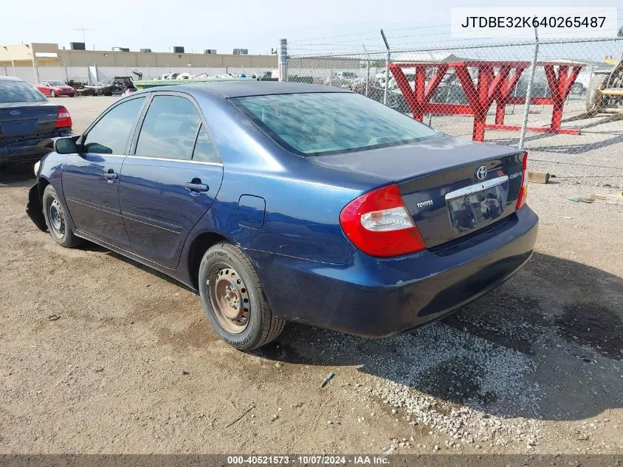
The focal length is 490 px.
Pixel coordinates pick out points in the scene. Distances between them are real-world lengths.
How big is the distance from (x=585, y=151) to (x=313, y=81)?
6543mm

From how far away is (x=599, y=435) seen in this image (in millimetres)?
2345

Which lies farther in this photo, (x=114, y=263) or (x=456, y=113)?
(x=456, y=113)

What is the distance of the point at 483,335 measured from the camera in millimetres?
3214

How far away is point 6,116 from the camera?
24.9 feet

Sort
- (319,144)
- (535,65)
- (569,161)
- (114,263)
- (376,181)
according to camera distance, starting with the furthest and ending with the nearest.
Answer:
1. (569,161)
2. (535,65)
3. (114,263)
4. (319,144)
5. (376,181)

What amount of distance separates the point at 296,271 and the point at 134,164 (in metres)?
1.75

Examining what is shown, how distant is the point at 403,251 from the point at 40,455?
78.3 inches

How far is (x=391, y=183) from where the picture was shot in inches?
92.7

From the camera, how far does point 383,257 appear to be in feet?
7.71

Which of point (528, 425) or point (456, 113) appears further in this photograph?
point (456, 113)

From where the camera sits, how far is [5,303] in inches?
155

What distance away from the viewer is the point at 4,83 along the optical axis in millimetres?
8308

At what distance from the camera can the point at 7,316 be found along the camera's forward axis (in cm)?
372

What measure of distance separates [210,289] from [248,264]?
1.70 ft

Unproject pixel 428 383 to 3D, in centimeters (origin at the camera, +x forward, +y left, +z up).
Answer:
(277, -66, -84)

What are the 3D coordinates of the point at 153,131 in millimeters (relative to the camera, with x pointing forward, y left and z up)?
(3608, 1149, 742)

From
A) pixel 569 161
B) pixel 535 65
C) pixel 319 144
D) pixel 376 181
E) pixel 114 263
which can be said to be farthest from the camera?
pixel 569 161

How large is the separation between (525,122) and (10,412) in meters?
7.38

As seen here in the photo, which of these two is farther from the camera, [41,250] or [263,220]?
[41,250]

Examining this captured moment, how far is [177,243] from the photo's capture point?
3303 mm

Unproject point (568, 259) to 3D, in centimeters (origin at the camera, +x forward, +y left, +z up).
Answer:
(444, -230, -23)

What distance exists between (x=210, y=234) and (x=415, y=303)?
53.1 inches
